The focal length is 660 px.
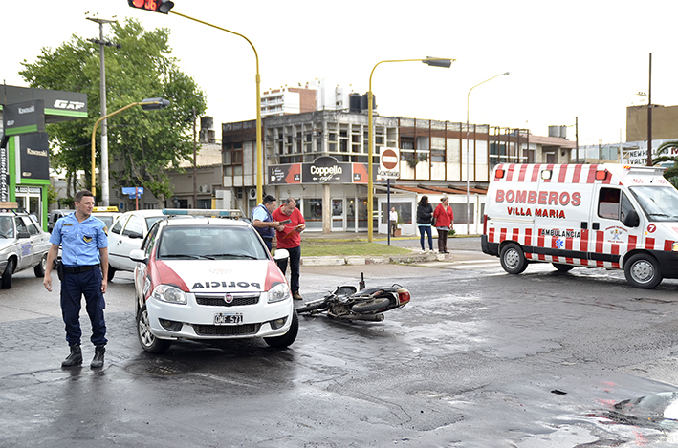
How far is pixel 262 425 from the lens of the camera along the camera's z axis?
504 cm

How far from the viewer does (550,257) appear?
51.2ft

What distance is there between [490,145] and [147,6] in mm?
40980

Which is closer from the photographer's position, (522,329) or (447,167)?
(522,329)

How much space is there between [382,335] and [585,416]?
375 centimetres

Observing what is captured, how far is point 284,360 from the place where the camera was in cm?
740

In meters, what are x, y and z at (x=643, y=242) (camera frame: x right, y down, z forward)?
(6.27, 0.37, 13.59)

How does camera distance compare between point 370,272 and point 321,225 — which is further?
point 321,225

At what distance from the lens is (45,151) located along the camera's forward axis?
4103 cm

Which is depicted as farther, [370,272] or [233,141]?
[233,141]

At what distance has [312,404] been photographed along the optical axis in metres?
5.66

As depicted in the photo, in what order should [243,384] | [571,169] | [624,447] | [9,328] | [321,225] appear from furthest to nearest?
1. [321,225]
2. [571,169]
3. [9,328]
4. [243,384]
5. [624,447]

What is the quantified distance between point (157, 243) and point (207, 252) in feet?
2.18

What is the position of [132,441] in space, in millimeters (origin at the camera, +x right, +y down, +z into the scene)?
(-1452, 1533, 4633)

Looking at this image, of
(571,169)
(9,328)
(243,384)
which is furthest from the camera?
(571,169)

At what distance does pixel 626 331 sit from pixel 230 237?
566cm

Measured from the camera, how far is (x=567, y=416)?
215 inches

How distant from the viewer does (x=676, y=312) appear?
10.8 m

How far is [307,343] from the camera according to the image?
27.4 ft

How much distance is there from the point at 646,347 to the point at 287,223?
19.8 feet

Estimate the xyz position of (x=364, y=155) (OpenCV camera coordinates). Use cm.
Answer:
(177, -472, 4519)

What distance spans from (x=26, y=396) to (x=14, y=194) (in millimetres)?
35248

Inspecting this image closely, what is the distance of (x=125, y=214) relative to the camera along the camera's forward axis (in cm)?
1545
